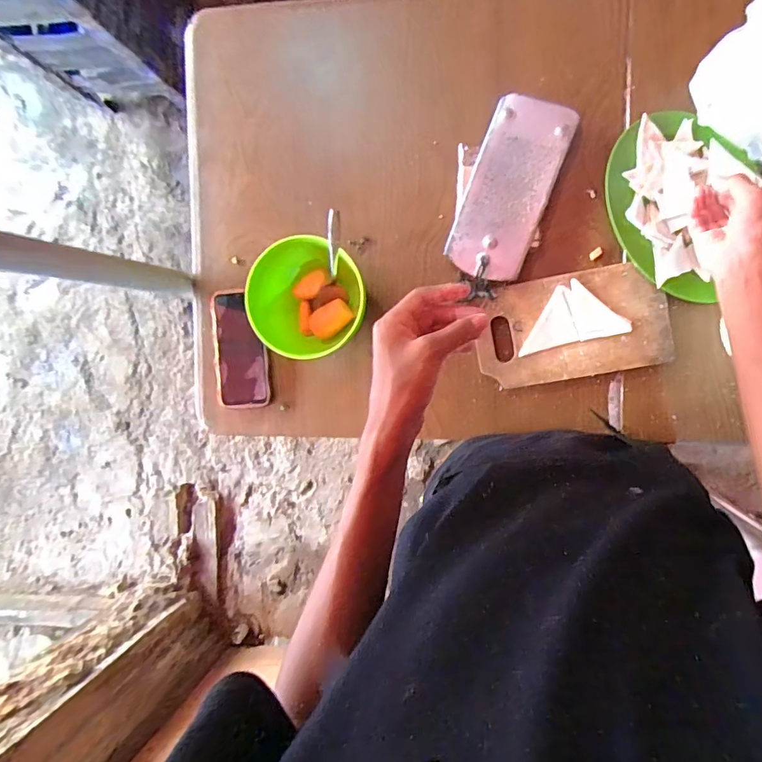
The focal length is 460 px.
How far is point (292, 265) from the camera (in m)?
0.576
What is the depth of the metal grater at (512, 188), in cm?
61.2
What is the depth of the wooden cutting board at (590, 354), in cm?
61.2
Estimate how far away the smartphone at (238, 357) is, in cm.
67.0
